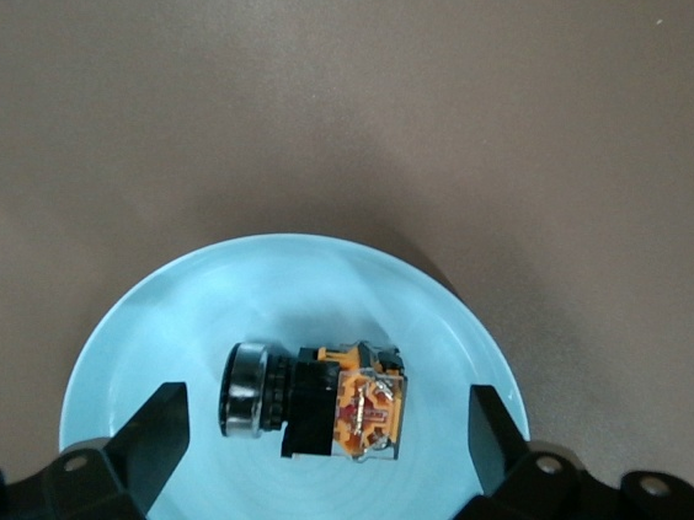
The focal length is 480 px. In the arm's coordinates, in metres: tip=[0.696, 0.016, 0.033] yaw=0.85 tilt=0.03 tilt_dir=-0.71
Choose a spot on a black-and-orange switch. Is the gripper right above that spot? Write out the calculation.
Black-and-orange switch: at (331, 407)
Spot straight below the gripper: (329, 399)
Error right in the image: about 0.000 m
Error up in the image: about -0.004 m
Image right, in the arm's axes = (cos(yaw), sin(yaw)) = (cos(0.85), sin(0.85)) = (0.660, 0.751)
Image up, in the arm's axes = (-sin(yaw), cos(yaw)) = (-0.751, 0.660)
Move = error right * image right + error up * image up = 0.000 * (0.660, 0.751) + (-0.004) * (-0.751, 0.660) = (0.003, -0.003) m
Goal = tip + move = (0.696, 0.016) + (0.003, -0.003) = (0.699, 0.013) m
Distance to move = sqrt(0.003^2 + (-0.003)^2) = 0.004 m
Lined up (within 0.02 m)? 0.004 < 0.02, so yes
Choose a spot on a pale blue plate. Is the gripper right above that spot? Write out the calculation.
Pale blue plate: at (208, 300)
Spot straight below the gripper: (329, 399)
Error right in the image: about -0.049 m
Error up in the image: about 0.032 m
Image right, in the arm's axes = (cos(yaw), sin(yaw)) = (cos(0.85), sin(0.85)) = (0.660, 0.751)
Image up, in the arm's axes = (-sin(yaw), cos(yaw)) = (-0.751, 0.660)
Move = error right * image right + error up * image up = -0.049 * (0.660, 0.751) + 0.032 * (-0.751, 0.660) = (-0.056, -0.016) m
Goal = tip + move = (0.696, 0.016) + (-0.056, -0.016) = (0.640, 0.000) m
Distance to move = sqrt((-0.056)^2 + (-0.016)^2) = 0.058 m
Lined up (within 0.02 m)? 0.058 >= 0.02, so no
